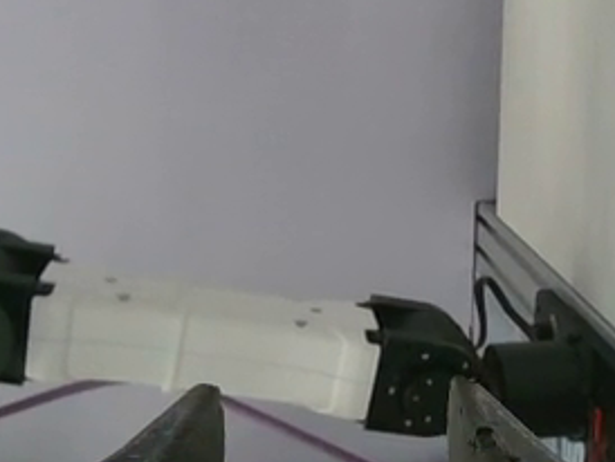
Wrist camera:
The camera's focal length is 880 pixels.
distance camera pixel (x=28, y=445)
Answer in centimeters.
87.3 centimeters from the camera.

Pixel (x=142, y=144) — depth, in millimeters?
Maybe 799 millimeters.

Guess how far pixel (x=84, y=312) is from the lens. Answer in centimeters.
The camera is 48.8 centimeters from pixel (x=84, y=312).

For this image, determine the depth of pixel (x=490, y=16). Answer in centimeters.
Maybe 78.4 centimeters.

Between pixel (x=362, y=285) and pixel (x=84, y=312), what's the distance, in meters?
I'd say 0.402 meters.

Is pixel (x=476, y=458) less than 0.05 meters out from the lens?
no

